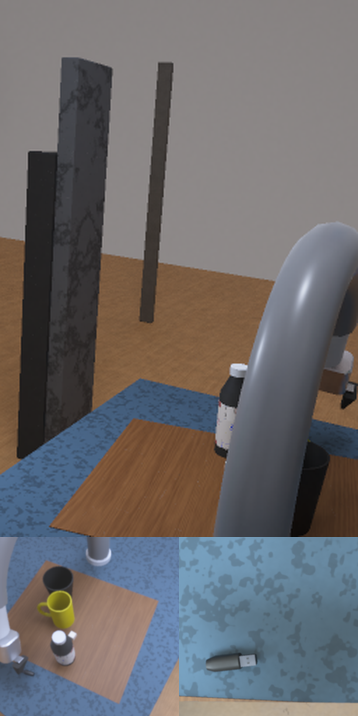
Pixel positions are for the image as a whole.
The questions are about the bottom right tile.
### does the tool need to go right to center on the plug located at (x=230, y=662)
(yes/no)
no

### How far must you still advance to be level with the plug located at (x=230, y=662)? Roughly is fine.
Around 6 centimeters forward.

